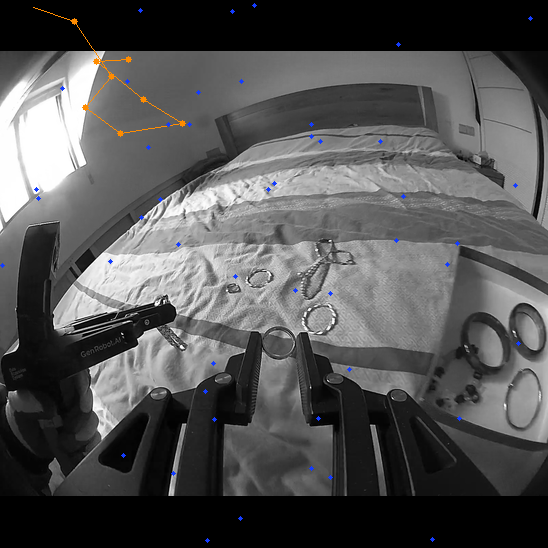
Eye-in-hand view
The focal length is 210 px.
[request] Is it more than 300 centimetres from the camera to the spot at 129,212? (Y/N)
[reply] N
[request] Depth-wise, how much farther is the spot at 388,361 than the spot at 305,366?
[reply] Roughly 8.6 centimetres.
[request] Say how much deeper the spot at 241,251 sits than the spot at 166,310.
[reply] The spot at 241,251 sits 20.5 centimetres further back.
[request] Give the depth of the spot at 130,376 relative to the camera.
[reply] Around 22.5 centimetres.
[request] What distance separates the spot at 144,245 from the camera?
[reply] Close to 60.7 centimetres.
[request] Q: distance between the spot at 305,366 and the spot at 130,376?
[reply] Roughly 27.9 centimetres.
